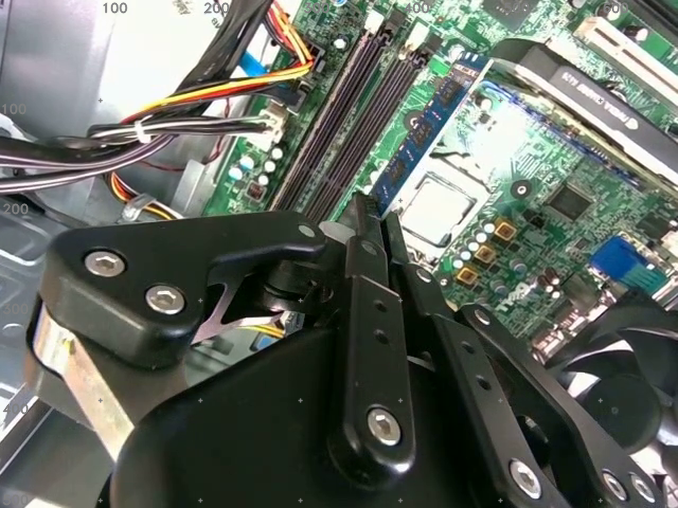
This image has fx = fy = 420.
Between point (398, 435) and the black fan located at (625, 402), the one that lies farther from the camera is the black fan located at (625, 402).
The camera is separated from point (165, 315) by 0.071 m.
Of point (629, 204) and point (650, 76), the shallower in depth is point (650, 76).
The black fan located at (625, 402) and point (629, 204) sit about 0.119 m from each other.
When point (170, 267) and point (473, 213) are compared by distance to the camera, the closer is point (170, 267).
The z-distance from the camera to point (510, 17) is 0.202 m.
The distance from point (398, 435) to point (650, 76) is 0.226 m.
